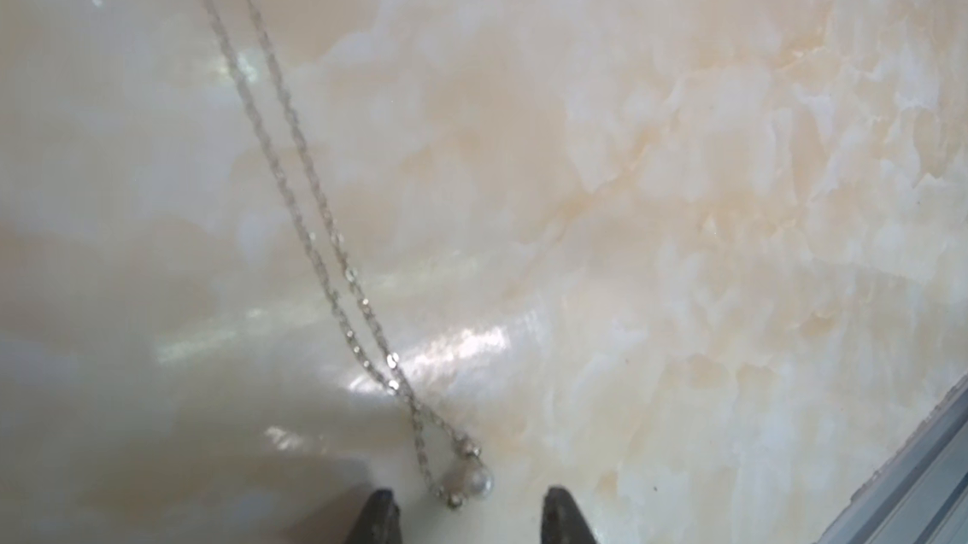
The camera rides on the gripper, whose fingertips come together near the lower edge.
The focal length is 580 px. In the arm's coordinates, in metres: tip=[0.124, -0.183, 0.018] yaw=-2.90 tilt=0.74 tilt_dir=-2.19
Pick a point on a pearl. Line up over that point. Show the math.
Pearl: pixel (472, 482)
Where the gripper would land: (439, 495)
Gap right in the image: about 0.007 m
Gap up in the image: about 0.000 m
Image right, in the arm's axes = (cos(yaw), sin(yaw)) = (cos(-2.90), sin(-2.90)) = (-0.971, -0.239)
Image up, in the arm's axes = (-sin(yaw), cos(yaw)) = (0.239, -0.971)
Move = gap right * image right + gap up * image up = 0.007 * (-0.971, -0.239) + 0.000 * (0.239, -0.971) = (-0.007, -0.002) m
New position = tip + move = (0.124, -0.183) + (-0.007, -0.002) = (0.117, -0.185) m
Length of the move = sqrt((-0.007)^2 + (-0.002)^2) = 0.007 m
Already lined up (within 0.02 m)? 0.007 < 0.02, so yes
